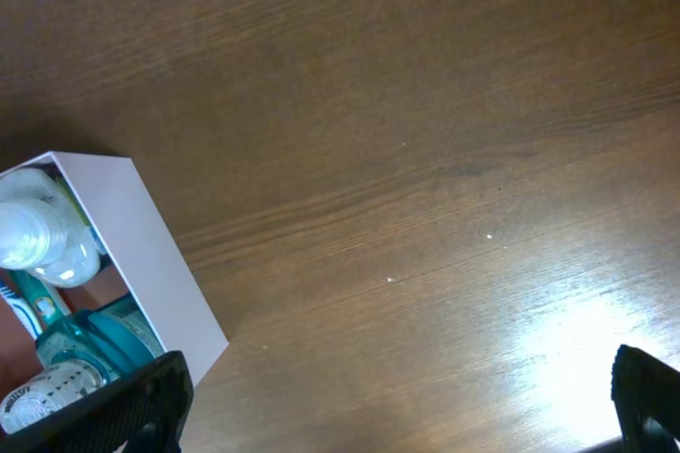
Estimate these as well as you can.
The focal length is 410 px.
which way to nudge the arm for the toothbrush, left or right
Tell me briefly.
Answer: The answer is left.
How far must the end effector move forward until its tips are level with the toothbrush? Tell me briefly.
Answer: Roughly 210 mm ahead of the tips.
